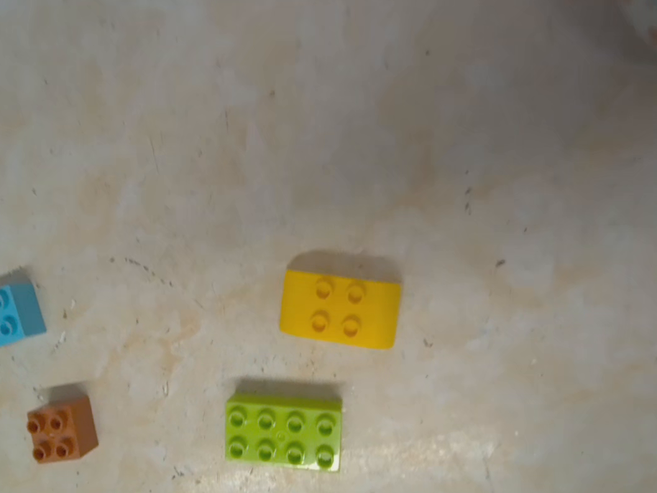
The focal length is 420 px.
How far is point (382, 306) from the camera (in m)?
0.21
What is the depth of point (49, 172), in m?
0.26
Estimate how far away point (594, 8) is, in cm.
19.2
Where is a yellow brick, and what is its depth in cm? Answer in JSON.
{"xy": [331, 309], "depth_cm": 21.3}
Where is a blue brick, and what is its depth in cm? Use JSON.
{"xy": [8, 314], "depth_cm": 25.5}
